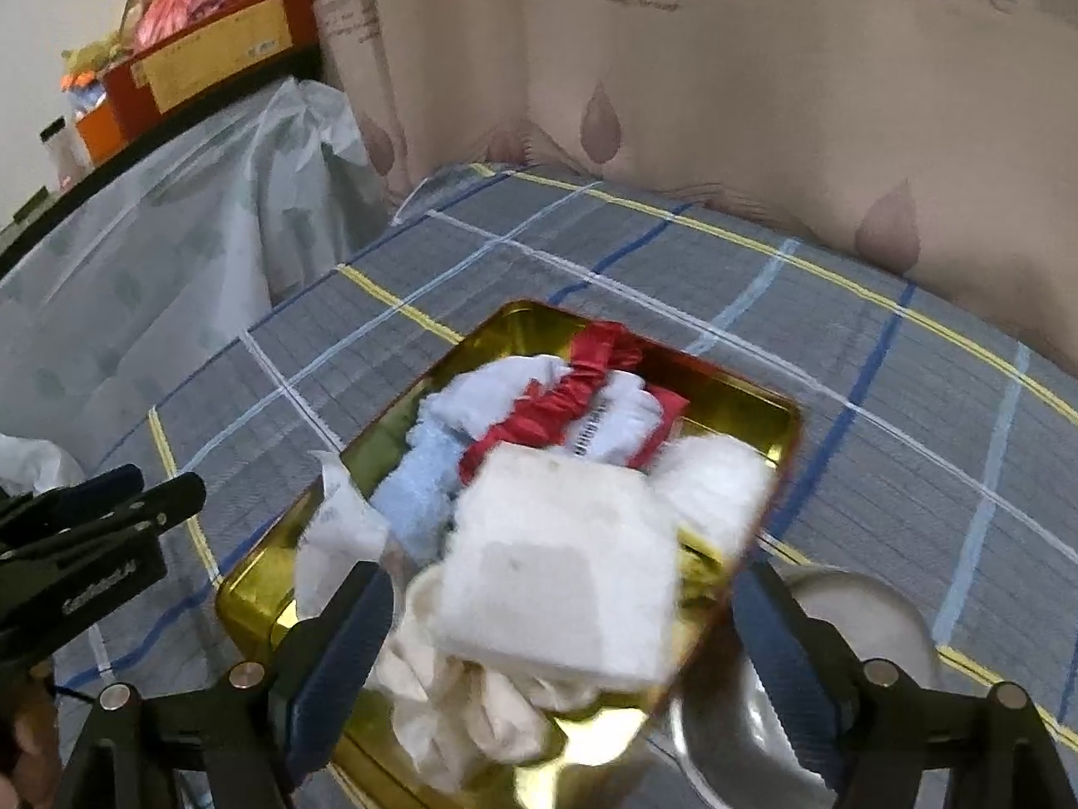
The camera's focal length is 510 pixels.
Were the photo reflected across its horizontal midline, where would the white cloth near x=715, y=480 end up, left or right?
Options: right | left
right

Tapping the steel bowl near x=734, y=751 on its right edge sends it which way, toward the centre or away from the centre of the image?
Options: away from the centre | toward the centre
toward the centre

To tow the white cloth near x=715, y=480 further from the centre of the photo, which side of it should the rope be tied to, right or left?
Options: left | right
right

